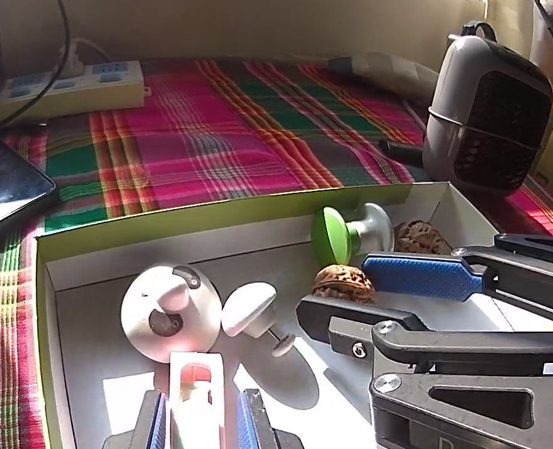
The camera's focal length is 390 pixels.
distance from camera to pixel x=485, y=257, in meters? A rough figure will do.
0.14 m

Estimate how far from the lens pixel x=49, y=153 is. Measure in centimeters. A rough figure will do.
24 cm

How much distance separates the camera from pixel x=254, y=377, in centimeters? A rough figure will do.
14 cm

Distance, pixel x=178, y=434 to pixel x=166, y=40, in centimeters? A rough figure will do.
46 cm

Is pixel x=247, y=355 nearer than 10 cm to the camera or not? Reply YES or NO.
NO

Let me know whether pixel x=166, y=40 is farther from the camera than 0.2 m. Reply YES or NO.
YES

